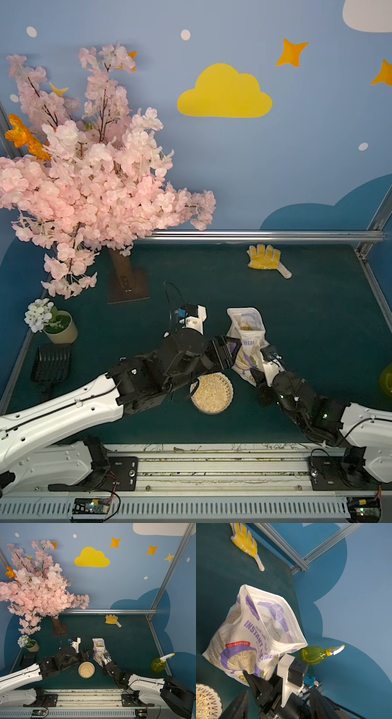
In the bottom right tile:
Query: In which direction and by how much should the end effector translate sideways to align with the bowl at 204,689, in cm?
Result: Left: 13.7cm
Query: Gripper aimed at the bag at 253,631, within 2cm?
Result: No
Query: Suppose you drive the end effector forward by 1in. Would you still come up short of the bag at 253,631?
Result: Yes
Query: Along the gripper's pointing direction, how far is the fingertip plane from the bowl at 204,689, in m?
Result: 0.069m
